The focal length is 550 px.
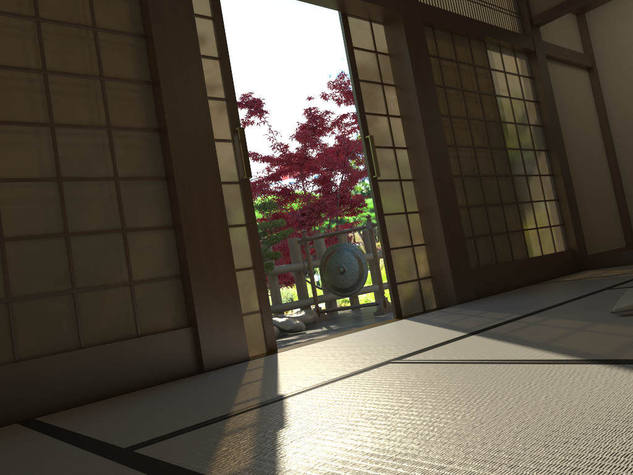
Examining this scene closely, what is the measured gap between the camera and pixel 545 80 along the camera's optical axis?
548cm

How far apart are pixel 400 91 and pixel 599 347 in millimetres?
2966

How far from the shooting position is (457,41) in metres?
4.73

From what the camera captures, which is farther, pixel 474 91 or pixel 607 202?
pixel 607 202

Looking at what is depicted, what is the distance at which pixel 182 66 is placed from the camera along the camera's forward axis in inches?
111

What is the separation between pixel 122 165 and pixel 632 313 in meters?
2.29

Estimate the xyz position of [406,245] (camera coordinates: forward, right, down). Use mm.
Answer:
(4016, 659, 57)

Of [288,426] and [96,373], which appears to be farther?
[96,373]

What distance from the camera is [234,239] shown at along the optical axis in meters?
3.09

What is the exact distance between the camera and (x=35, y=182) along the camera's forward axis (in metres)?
2.37

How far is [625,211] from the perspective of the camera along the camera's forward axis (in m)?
6.20

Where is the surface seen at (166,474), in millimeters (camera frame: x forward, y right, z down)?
(1109, -303, 478)

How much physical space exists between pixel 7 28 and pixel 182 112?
0.83 meters

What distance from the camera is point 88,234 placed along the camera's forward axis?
2469 millimetres

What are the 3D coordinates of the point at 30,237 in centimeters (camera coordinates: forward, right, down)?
(232, -121, 0)

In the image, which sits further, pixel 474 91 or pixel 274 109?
pixel 274 109

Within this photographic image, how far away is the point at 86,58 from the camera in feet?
8.57

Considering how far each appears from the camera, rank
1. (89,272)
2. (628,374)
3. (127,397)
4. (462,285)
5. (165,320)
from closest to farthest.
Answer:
1. (628,374)
2. (127,397)
3. (89,272)
4. (165,320)
5. (462,285)

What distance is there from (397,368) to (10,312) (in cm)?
157

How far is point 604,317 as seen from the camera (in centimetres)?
216

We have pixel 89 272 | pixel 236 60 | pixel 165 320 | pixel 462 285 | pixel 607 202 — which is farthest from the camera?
pixel 236 60

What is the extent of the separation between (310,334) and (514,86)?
9.96 ft

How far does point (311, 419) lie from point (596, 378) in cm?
68
